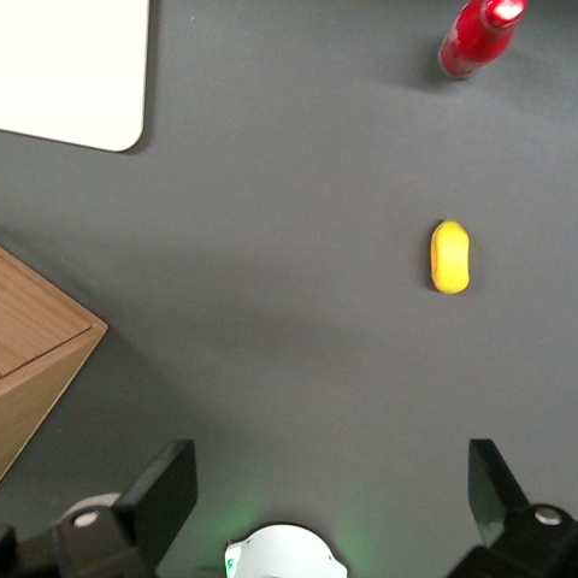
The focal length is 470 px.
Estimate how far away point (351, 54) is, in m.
0.510
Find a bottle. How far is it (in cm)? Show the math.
Location: (479, 35)
Edges: (455, 21), (506, 47)
Apparent span = sqrt((506 - 455)^2 + (47 - 21)^2) = 57 px
Physical span ≈ 5.0 cm
Distance from the camera = focal length * physical span / apparent span = 470 * 5.0 / 57 = 41.2 cm
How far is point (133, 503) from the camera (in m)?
0.106
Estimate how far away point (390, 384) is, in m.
0.618
